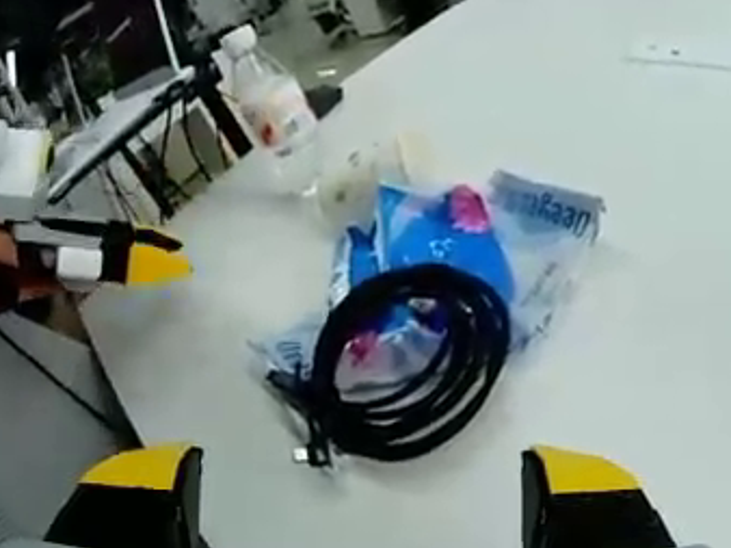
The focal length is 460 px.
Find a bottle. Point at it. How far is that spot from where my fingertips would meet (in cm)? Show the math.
Where the fingertips would meet: pixel (387, 423), depth: about 12.8 cm
Bottle: pixel (267, 92), depth: about 39.3 cm
Forward = object depth - fingertip depth = 39.3 - 12.8 = 26.5 cm
Right of the fingertips: about -8.5 cm
Down from the fingertips: about -18.5 cm
Total distance = sqrt(forward^2 + right^2 + down^2) = sqrt(26.5^2 + (-8.5)^2 + (-18.5)^2) = 33.4 cm
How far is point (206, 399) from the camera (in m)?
0.295
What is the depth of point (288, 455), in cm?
23.4
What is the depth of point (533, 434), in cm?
18.7
